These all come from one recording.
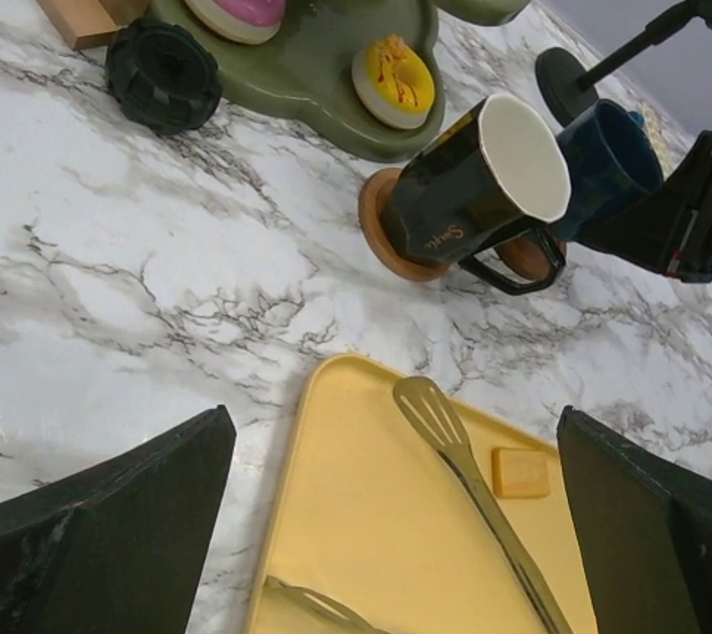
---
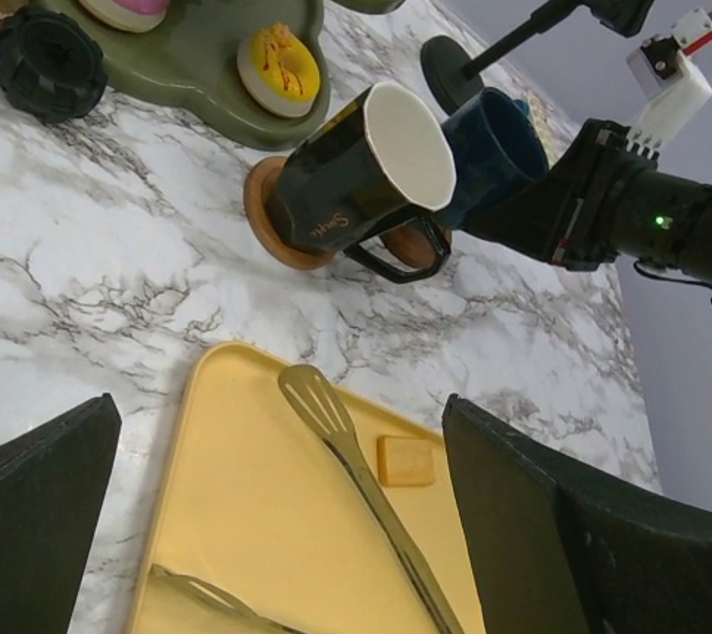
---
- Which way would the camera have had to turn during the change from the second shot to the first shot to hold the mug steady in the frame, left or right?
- right
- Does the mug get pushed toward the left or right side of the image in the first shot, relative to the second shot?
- right
